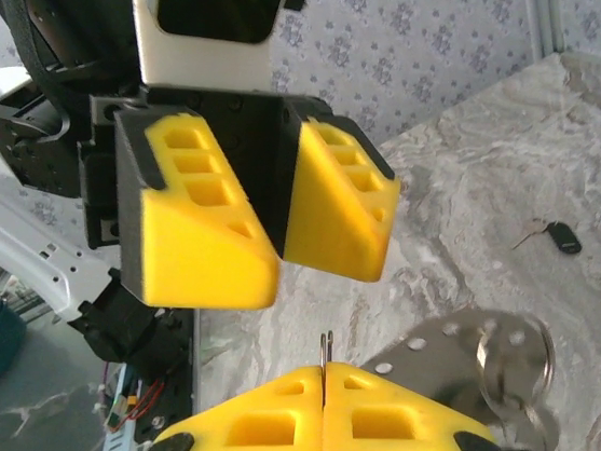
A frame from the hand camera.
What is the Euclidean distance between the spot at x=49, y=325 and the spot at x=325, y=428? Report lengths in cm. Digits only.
86.0
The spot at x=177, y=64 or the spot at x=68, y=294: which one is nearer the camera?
spot at x=177, y=64
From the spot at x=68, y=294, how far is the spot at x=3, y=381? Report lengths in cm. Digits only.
41.6
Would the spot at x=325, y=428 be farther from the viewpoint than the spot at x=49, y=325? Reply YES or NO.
NO.
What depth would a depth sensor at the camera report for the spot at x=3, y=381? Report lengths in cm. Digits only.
70.9
